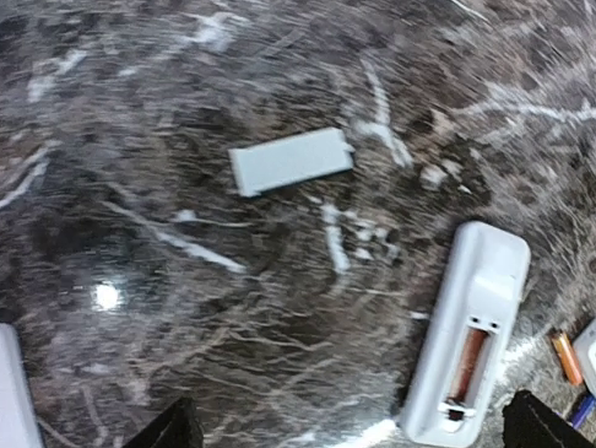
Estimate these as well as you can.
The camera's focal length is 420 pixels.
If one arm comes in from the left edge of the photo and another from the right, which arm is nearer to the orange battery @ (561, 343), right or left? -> Right.
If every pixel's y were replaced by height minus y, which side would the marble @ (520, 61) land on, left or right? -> Right.
